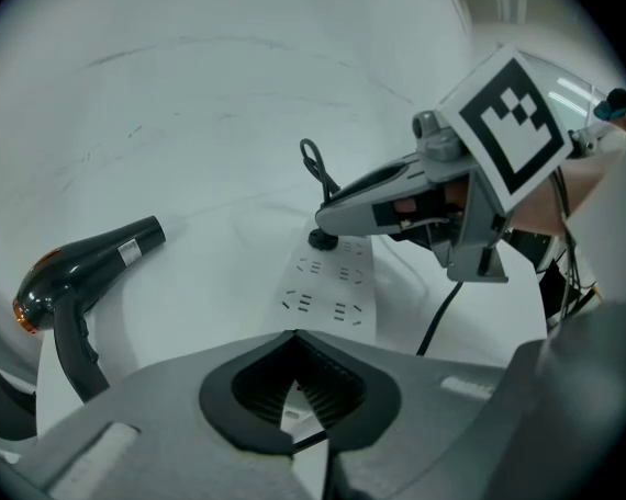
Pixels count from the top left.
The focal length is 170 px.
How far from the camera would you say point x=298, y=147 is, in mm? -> Close to 347 mm.
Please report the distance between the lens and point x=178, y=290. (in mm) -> Estimated at 153 mm.
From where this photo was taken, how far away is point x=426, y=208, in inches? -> 3.9 in or so.
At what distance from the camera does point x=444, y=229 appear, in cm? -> Its depth is about 11.4 cm.
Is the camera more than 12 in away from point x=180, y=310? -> no
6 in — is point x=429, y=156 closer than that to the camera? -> yes
